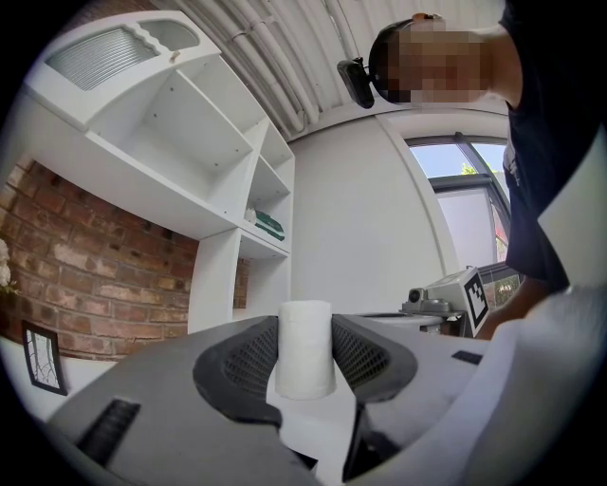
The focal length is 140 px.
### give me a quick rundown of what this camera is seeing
A fisheye view looking past a grey gripper with a white roll standing between its dark jaws. Behind it are white shelves, a brick wall on the left and a window on the right. A person in dark clothing and a cap leans in from the upper right, with their face blurred out.

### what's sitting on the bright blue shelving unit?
The shelving is white, not blue; there's a green-and-white item on it.

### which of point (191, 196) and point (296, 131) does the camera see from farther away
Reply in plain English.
Looks like point (296, 131).

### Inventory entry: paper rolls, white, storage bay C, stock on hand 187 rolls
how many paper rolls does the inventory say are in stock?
The inventory lists 187 rolls on hand.

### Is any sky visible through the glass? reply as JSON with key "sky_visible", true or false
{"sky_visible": true}

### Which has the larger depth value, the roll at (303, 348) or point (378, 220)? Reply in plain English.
It's point (378, 220).

